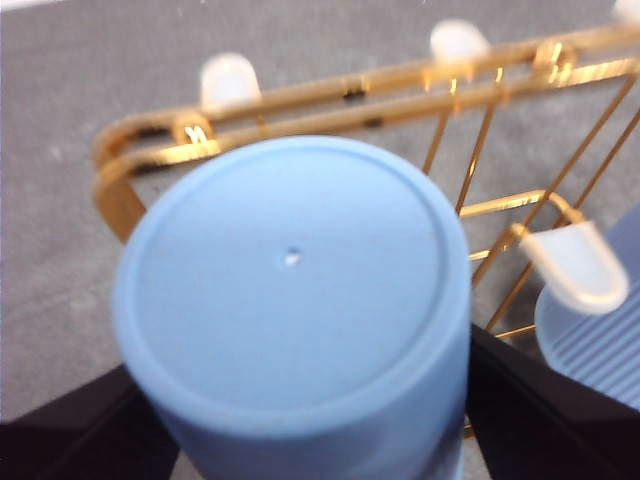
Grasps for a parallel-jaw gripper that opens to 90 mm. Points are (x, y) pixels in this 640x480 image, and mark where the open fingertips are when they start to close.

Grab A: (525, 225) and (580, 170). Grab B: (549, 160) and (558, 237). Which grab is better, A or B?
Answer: B

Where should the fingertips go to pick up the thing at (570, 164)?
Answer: [[527, 191], [570, 198]]

